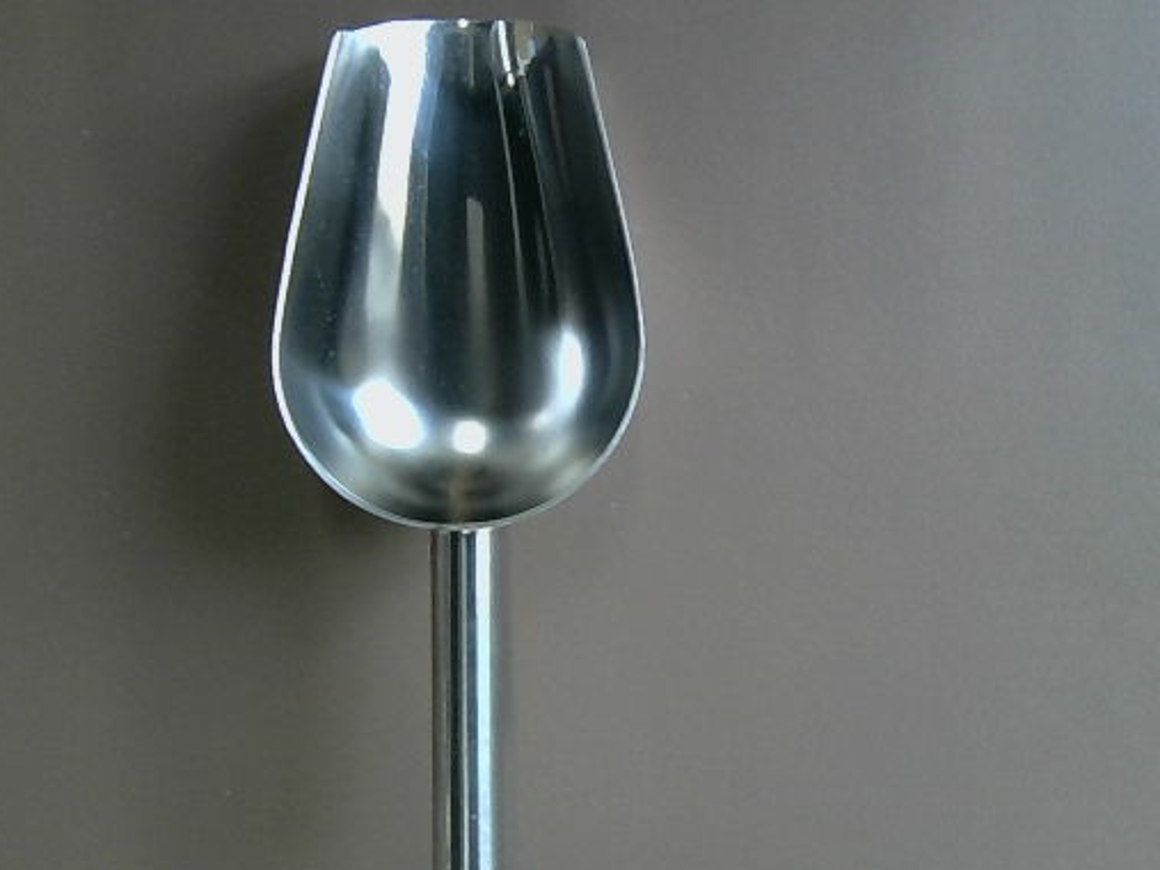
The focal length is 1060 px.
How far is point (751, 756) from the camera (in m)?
0.331
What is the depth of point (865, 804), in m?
0.333
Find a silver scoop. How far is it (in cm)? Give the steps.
Position in the image: (461, 307)
Edge pixels: (305, 456), (605, 456)
Apparent span = 605 - 305 = 300 px
Real span ≈ 7.7 cm
Depth = focal length · real span / apparent span = 1060 · 7.7 / 300 = 27.2 cm
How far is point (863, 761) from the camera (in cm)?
33.2
